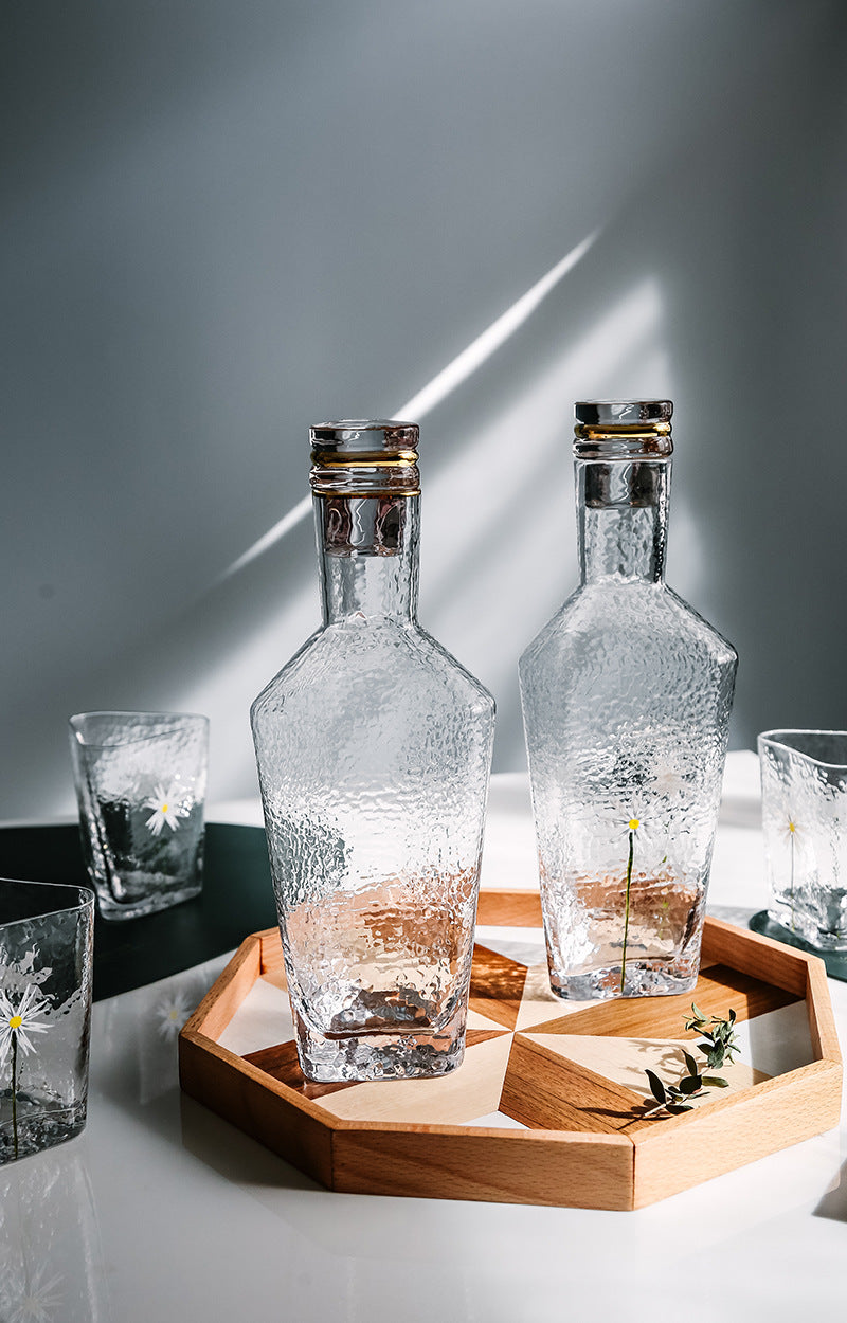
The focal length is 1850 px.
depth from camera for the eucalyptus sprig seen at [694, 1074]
approx. 71cm
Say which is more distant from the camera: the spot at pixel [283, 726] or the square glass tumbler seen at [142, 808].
the square glass tumbler seen at [142, 808]
